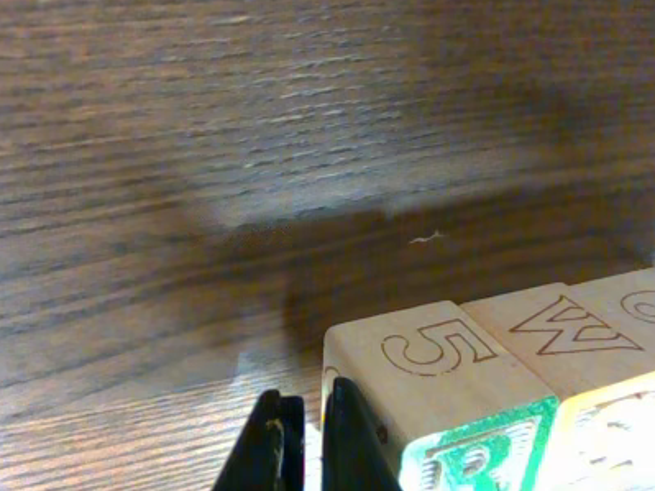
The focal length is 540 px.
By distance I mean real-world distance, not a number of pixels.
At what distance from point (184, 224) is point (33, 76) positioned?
30mm

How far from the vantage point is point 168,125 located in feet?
0.25

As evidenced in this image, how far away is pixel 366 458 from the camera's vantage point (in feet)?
0.23

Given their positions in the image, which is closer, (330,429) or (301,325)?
(330,429)

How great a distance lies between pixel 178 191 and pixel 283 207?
18mm

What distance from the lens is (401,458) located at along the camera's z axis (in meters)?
0.08

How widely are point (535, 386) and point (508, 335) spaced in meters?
0.02

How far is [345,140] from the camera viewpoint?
0.09 meters

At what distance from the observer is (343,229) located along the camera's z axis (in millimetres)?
97

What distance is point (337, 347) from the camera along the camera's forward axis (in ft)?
0.33

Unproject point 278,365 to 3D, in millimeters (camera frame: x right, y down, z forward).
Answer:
(-10, 24, 106)

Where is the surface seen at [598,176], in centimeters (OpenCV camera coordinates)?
(5.8, -1.5, 11.8)

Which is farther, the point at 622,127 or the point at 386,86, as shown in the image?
the point at 622,127

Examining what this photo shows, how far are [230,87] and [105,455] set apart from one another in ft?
0.23

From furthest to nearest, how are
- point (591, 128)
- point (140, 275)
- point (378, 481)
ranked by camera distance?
point (591, 128) > point (140, 275) > point (378, 481)

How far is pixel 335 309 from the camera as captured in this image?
4.13 inches

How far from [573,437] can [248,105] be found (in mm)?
82

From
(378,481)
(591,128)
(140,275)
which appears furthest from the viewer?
(591,128)

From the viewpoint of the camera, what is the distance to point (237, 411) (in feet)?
0.35

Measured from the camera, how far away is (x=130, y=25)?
0.07 metres

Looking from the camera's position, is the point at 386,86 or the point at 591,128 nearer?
the point at 386,86

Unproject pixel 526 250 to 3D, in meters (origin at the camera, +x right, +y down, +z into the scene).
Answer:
(0.043, 0.001, 0.119)

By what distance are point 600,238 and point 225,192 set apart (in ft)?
0.29
